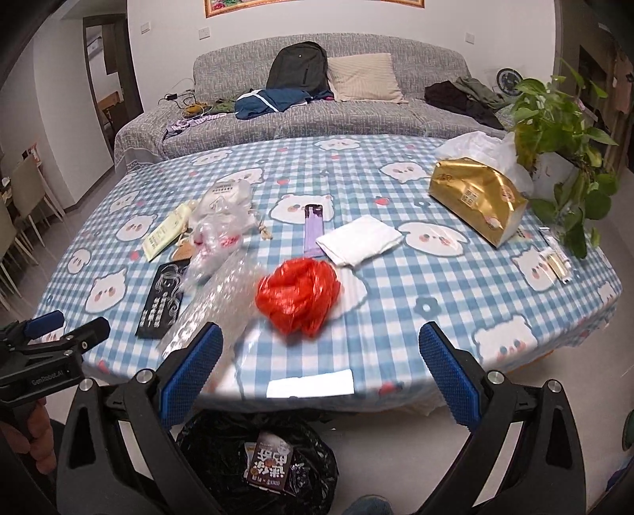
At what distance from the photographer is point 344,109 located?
0.985 meters

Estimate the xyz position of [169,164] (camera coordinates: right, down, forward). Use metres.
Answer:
(-0.445, -0.268, 0.565)

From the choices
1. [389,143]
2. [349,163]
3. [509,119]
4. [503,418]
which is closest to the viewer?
[503,418]

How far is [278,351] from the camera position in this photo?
221 mm

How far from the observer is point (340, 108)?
39.19 inches

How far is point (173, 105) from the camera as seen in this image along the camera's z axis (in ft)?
3.459

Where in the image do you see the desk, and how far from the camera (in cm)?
(436, 300), 25.2 cm

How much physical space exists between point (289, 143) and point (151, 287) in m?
0.472

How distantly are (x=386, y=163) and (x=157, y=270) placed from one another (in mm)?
466

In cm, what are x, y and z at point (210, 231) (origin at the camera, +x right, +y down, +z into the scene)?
(-13.3, -3.1, 26.4)

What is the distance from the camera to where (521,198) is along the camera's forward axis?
0.894 ft

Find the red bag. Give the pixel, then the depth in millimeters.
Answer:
[299,295], 213 millimeters

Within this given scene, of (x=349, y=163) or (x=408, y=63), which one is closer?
(x=349, y=163)

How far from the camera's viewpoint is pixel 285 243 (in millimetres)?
321

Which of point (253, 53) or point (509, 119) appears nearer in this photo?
point (509, 119)

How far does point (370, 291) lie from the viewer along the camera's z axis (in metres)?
0.265

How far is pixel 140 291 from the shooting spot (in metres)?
0.271

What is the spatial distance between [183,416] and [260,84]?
165.4cm

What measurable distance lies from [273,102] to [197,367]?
1303 millimetres
